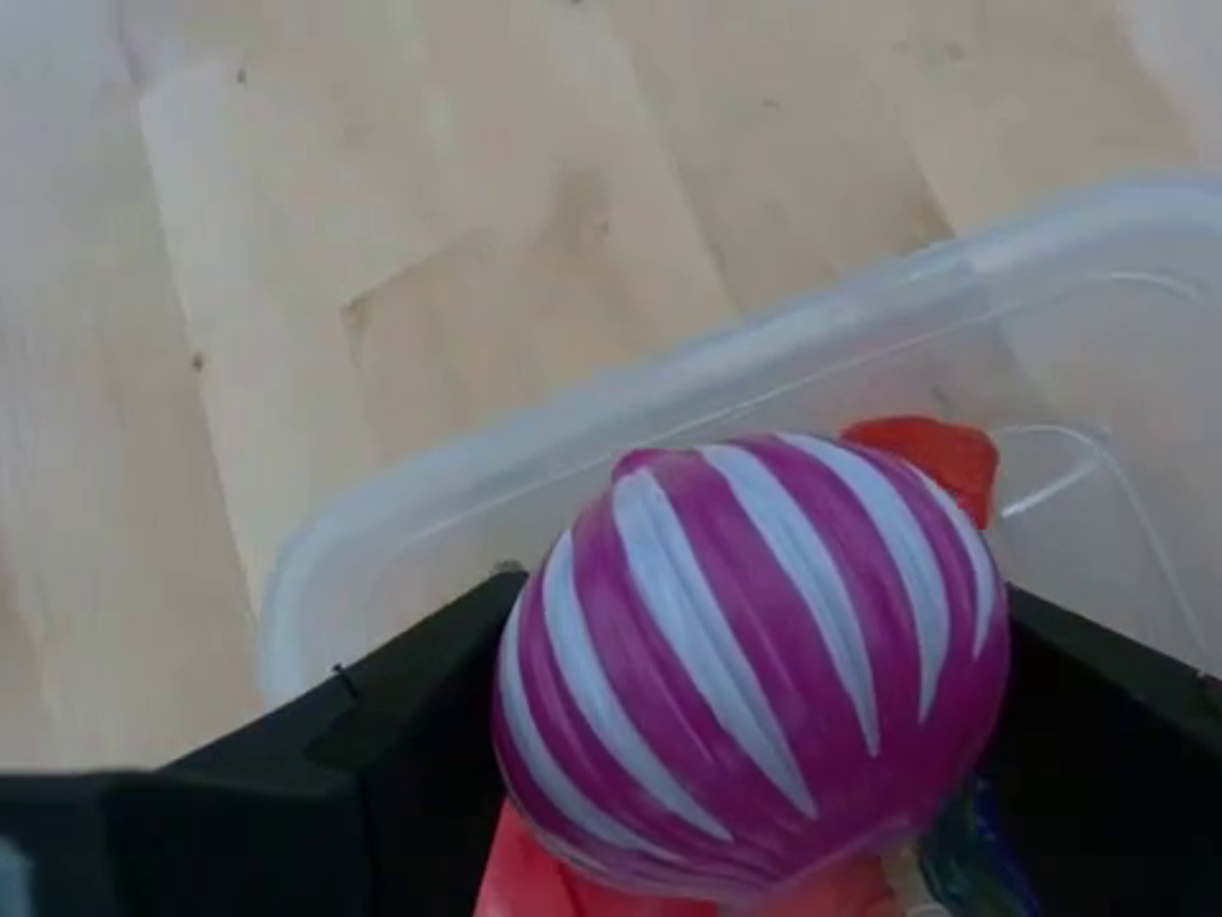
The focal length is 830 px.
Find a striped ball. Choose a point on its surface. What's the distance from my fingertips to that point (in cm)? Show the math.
Where the fingertips would meet: pixel (735, 603), depth ≈ 10.9 cm
Striped ball: pixel (752, 668), depth ≈ 6.5 cm
Forward = object depth - fingertip depth = 6.5 - 10.9 = -4.4 cm
Right of the fingertips ≈ -0.3 cm
Down from the fingertips ≈ -0.2 cm
Total distance = √(forward² + right² + down²) = √((-4.4)² + (-0.3)² + (-0.2)²) = 4.4 cm
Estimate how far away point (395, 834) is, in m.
0.065
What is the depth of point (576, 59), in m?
0.207
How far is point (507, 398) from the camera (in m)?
0.196
